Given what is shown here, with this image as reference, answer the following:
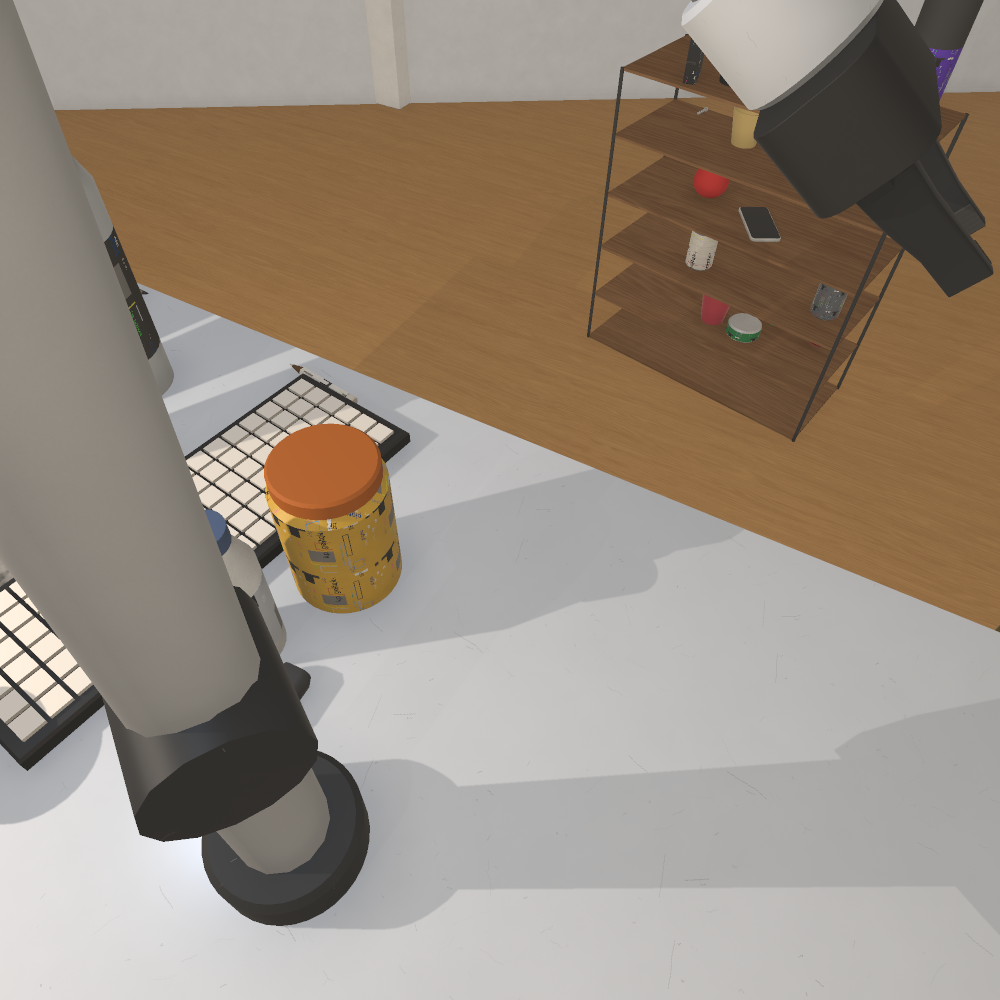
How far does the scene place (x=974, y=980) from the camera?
39.7 centimetres

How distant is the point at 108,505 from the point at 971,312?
2.627 meters

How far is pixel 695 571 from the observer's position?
566 millimetres

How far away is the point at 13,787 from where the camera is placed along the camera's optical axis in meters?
0.456

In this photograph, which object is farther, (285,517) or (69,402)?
(285,517)

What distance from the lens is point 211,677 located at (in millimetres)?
247

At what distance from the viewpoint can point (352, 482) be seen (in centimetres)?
45.8

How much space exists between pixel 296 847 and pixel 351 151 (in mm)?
2956

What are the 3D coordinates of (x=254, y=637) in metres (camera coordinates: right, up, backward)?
(-0.098, -0.055, -0.297)

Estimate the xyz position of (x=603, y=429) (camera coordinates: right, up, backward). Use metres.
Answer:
(0.264, 0.180, -1.902)

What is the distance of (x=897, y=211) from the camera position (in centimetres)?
33.4

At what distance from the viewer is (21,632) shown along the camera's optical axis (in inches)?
19.86

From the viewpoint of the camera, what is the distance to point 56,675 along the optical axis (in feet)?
1.600

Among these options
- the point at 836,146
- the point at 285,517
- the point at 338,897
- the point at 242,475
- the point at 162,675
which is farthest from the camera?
the point at 242,475

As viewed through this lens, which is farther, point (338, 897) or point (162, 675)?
point (338, 897)

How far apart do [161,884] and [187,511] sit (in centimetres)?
32.3

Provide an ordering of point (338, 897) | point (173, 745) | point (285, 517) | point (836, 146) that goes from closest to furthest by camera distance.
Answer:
point (173, 745)
point (836, 146)
point (338, 897)
point (285, 517)

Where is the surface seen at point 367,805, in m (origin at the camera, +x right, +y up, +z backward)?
(-0.080, -0.185, -0.452)

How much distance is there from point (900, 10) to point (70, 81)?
3.579m

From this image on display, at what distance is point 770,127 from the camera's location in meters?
0.316

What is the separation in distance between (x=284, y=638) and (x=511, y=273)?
6.598 feet

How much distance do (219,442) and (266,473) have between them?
0.187 m
